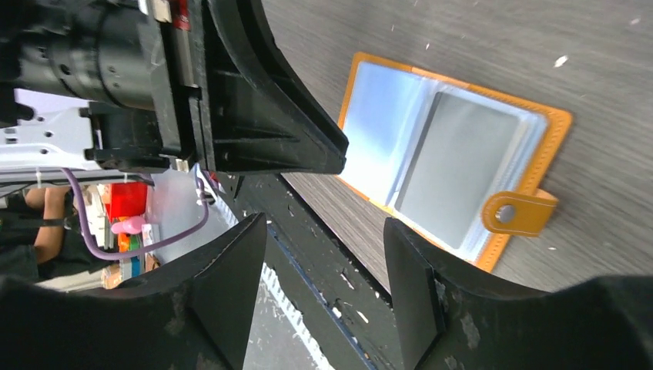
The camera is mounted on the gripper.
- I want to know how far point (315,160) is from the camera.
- 211 mm
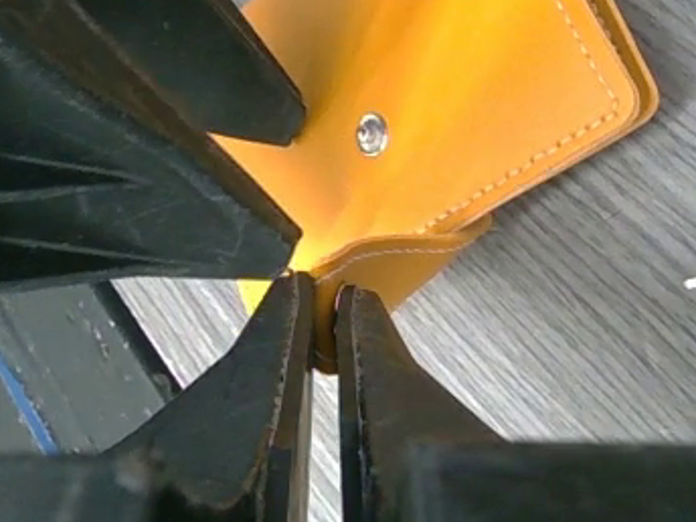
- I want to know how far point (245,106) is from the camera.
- 183 mm
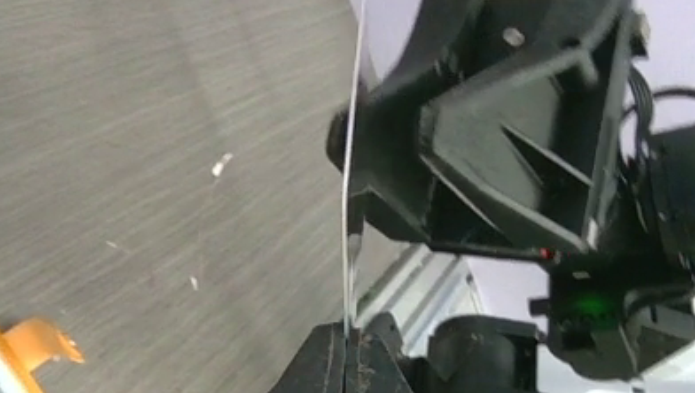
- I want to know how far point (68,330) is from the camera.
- 376 mm
